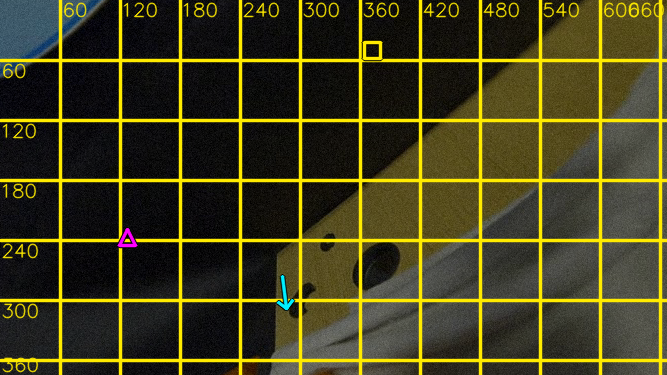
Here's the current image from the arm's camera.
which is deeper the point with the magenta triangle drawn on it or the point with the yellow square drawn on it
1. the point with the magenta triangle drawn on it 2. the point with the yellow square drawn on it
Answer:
1
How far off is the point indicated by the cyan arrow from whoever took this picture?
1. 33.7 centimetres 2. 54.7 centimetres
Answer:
1
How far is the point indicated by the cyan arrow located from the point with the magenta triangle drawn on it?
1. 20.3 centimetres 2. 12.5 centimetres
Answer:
1
